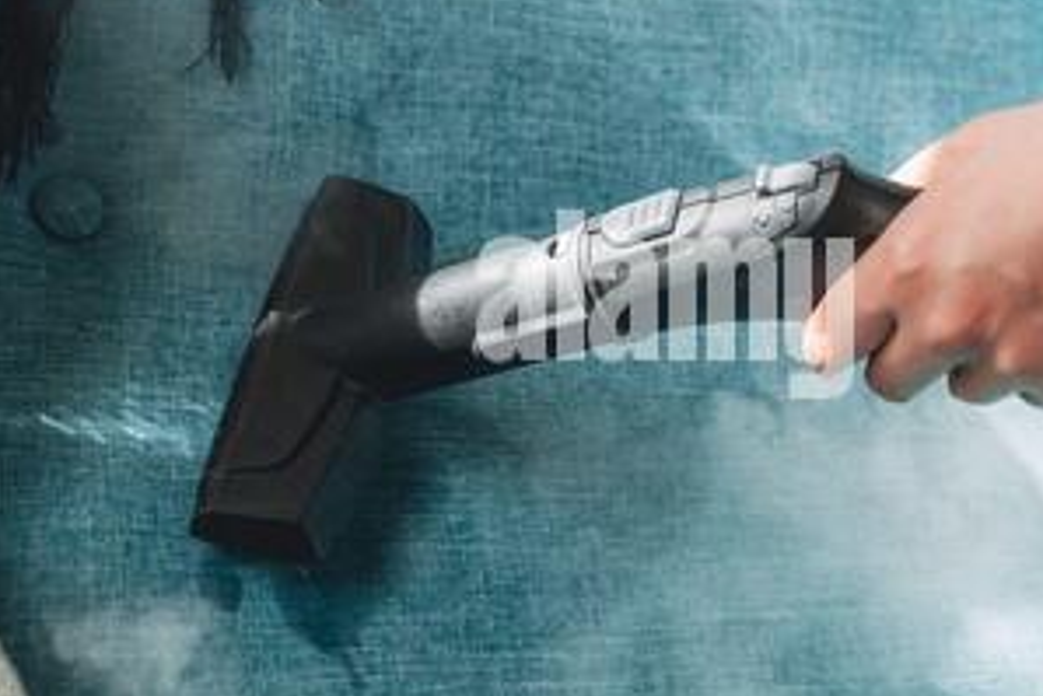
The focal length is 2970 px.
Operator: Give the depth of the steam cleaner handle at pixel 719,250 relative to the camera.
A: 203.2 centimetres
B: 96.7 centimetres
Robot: B
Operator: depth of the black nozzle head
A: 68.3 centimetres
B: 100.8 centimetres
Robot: B
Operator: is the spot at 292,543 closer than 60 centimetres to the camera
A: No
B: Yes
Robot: A
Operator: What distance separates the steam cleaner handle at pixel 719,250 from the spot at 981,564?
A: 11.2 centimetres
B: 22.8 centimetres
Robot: B
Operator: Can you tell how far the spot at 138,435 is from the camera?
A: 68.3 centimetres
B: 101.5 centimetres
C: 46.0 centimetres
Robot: B
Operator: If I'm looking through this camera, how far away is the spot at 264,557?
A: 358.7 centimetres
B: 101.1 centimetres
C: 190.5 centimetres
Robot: B
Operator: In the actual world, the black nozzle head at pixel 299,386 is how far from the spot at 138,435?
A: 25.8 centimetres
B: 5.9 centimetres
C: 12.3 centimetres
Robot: B
